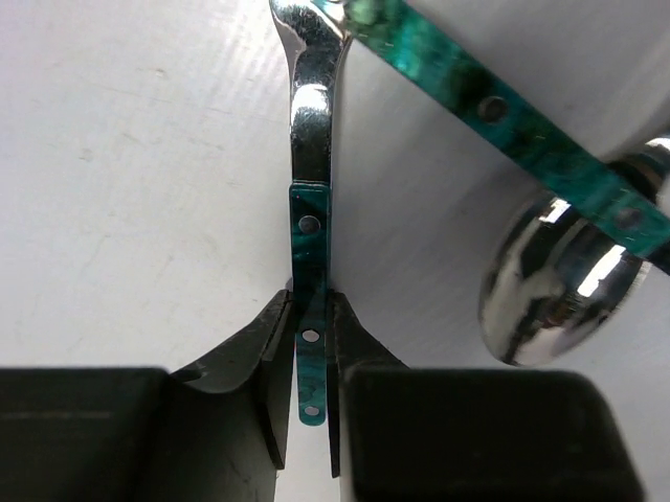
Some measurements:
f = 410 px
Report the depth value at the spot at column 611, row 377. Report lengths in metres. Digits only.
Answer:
0.151
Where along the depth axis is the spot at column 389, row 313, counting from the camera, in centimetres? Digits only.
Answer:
15.0
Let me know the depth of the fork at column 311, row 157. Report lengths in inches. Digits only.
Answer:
4.6
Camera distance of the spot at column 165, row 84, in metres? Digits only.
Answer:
0.117
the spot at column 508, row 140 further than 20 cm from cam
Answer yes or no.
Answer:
No.
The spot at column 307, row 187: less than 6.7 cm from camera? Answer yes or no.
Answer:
No.
